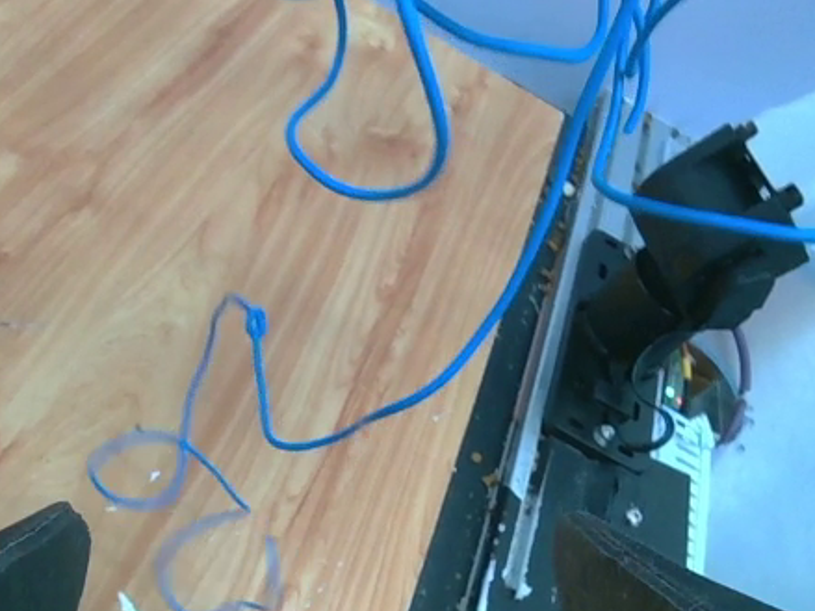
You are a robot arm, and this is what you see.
**Suppose a camera move to centre the white scrap located at (127, 604) is too small. Which side of centre will the white scrap located at (127, 604) still be on, right or left?**
left

**If the white scrap located at (127, 604) were shoved to the right across the picture, would it head toward the middle or the edge?**
the middle

